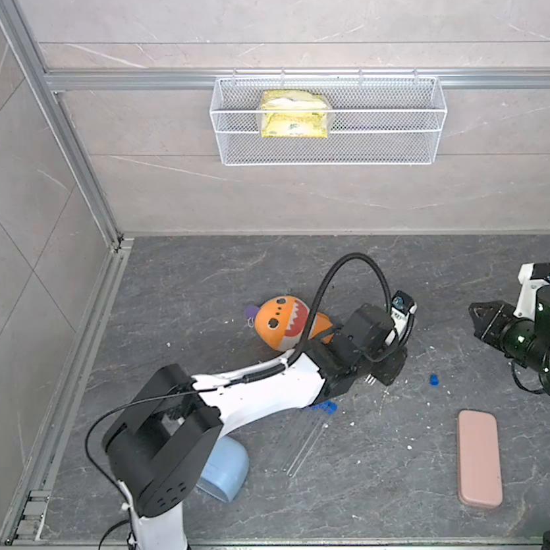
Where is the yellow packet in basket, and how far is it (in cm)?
(303, 118), 88.2 cm
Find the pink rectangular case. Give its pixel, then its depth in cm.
(478, 486), 82.1 cm
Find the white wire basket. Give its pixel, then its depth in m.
(367, 128), 0.958 m
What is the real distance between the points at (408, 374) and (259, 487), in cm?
36.3
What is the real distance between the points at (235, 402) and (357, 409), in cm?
46.3
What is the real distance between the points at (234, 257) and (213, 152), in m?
0.32
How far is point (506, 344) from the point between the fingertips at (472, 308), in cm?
12.1
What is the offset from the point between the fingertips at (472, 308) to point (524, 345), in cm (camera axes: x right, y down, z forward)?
2.6, 4.1, -14.3
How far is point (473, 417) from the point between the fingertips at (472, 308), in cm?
23.8
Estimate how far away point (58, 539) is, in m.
0.80
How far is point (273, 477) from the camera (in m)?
0.86
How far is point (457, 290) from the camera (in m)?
1.12
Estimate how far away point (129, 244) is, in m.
1.24
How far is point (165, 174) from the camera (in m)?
1.12
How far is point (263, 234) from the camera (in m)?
1.25
